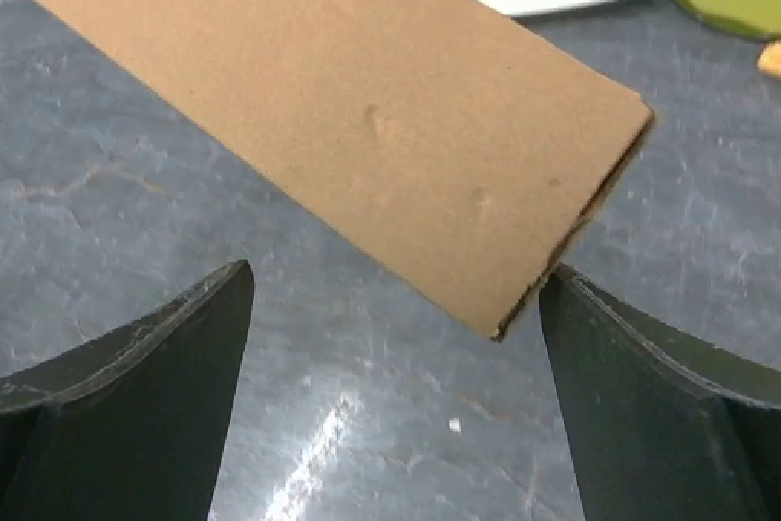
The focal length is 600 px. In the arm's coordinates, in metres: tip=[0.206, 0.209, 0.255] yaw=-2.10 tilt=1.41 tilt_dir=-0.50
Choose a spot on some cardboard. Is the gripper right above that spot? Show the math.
Cardboard: pixel (454, 144)
Where the gripper would land: (393, 276)
Offset right in the picture ≈ 0.018 m
Offset up in the picture ≈ 0.016 m
Picture right, in the arm's axes = (cos(yaw), sin(yaw)) = (cos(-2.10), sin(-2.10)) = (-0.505, -0.863)
Picture up, in the arm's axes = (-sin(yaw), cos(yaw)) = (0.863, -0.505)
Move = offset right · picture right + offset up · picture up = 0.018 · (-0.505, -0.863) + 0.016 · (0.863, -0.505) = (0.005, -0.024) m
Target = tip + move = (0.206, 0.209) + (0.005, -0.024) = (0.211, 0.185) m
Distance to move = √(0.005² + (-0.024)²) = 0.025 m
Lined up (within 0.02 m)? 0.025 ≥ 0.02, so no
